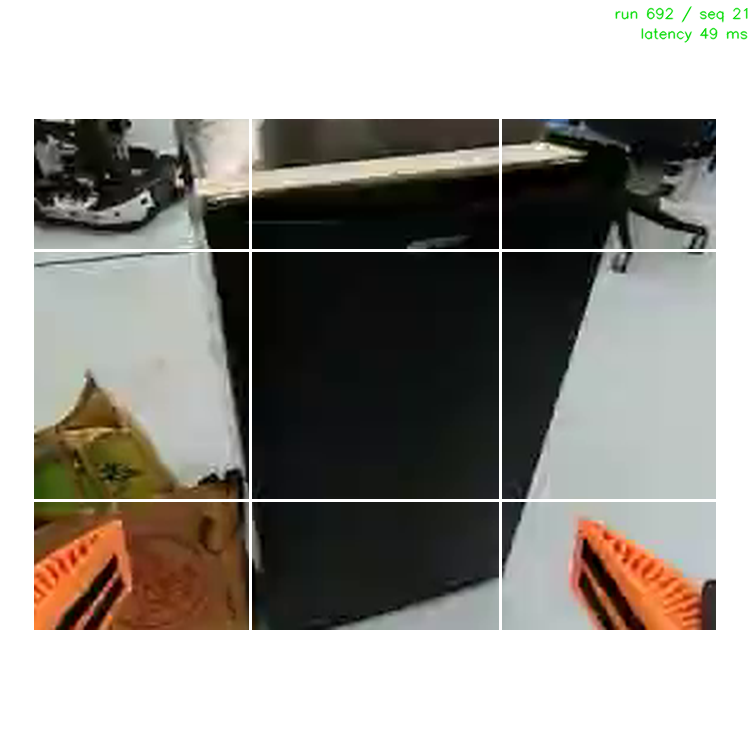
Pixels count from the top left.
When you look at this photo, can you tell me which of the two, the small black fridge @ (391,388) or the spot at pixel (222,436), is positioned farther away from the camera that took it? That's the spot at pixel (222,436).
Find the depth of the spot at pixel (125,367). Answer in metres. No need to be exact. The camera is 1.6 m from the spot at pixel (125,367).
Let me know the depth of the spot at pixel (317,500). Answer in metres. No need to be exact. 0.8 m, roughly.
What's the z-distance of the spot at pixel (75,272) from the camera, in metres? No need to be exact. It's roughly 2.0 m from the lens.
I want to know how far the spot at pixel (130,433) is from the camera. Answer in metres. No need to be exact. Somewhere near 1.0 m.
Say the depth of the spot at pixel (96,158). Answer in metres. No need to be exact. 2.3 m, roughly.
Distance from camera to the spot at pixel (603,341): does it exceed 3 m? No
